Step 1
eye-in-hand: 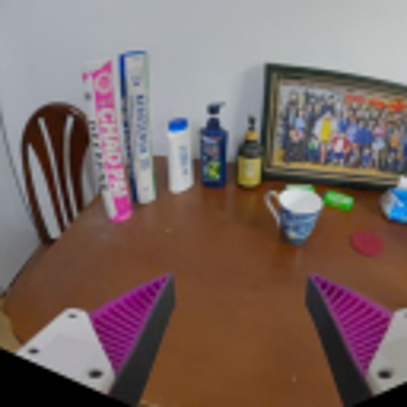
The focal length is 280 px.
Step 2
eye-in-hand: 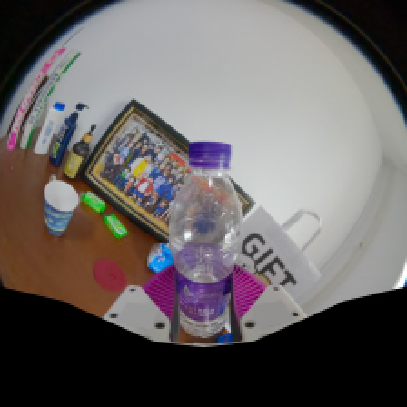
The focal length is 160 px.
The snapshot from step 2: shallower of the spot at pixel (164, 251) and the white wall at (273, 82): the spot at pixel (164, 251)
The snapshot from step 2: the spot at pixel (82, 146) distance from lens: 0.363 m
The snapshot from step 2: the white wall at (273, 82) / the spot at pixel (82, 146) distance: 0.785 m
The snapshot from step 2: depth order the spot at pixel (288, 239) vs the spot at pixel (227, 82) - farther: the spot at pixel (227, 82)
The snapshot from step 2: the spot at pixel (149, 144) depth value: 0.493 m
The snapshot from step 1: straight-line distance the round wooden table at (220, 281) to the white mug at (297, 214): 0.200 m
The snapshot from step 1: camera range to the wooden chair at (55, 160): 1.064 m
